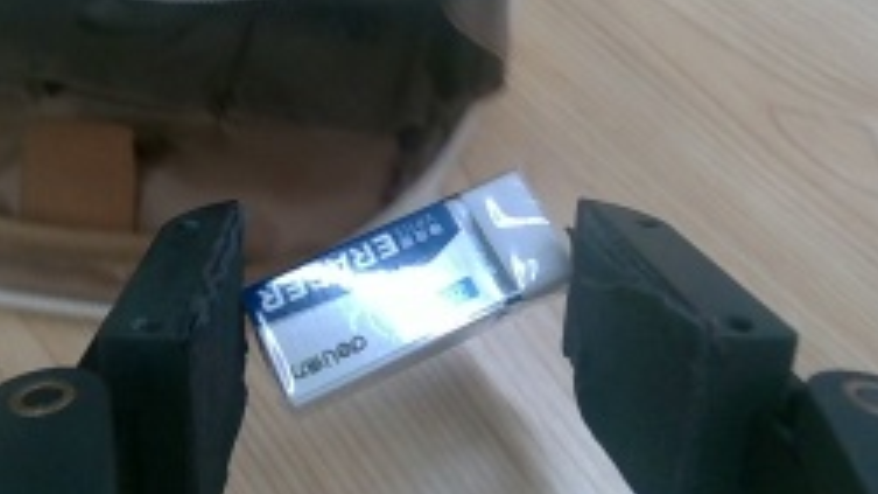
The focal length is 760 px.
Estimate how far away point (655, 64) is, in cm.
17.5
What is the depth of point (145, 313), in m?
0.072
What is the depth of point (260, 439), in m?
0.143
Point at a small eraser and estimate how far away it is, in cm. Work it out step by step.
Location: (397, 299)
Opposite edges: (264, 352), (552, 224)
Apparent span = sqrt((552 - 264)^2 + (352 - 224)^2) = 315 px
Actual span: about 3.8 cm
Depth = focal length * actual span / apparent span = 760 * 3.8 / 315 = 9.2 cm
